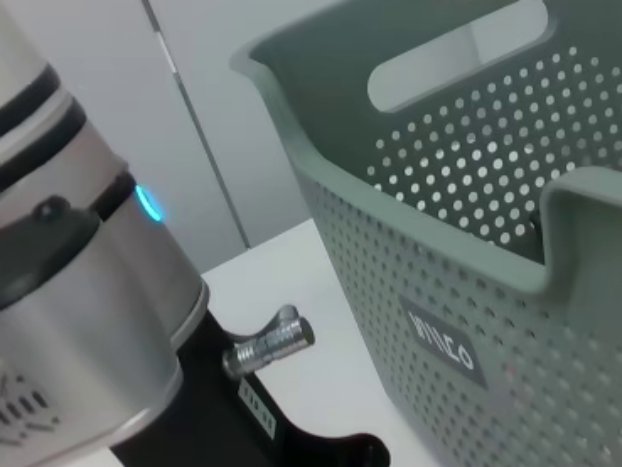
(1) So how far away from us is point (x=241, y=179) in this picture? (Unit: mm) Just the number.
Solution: 835
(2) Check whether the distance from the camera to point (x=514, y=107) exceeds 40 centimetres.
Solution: yes
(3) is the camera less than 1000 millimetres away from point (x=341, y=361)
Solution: yes
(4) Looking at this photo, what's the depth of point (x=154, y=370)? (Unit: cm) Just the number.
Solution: 25.5
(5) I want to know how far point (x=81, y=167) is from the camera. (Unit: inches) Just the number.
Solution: 11.0
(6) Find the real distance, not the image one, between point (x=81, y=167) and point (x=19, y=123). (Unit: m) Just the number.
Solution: 0.020
